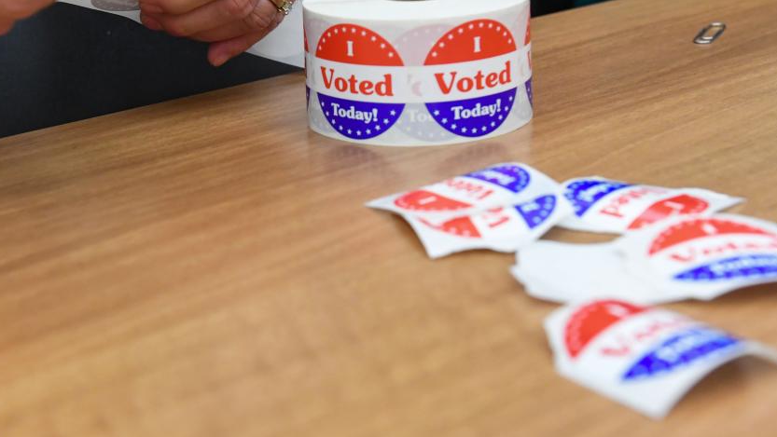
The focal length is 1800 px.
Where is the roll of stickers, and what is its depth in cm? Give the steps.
Position in the image: (417, 60)
Edges: (306, 66), (531, 55)
Span in pixels = √((531 − 306)² + (66 − 55)²) = 225 px
Physical span ≈ 11.6 cm
Depth = focal length × physical span / span in pixels = 1800 × 11.6 / 225 = 92.8 cm
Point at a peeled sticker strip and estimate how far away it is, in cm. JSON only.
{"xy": [642, 351], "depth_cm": 67.4}
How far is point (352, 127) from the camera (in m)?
0.942
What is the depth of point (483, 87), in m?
0.920
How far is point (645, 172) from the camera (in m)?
0.853
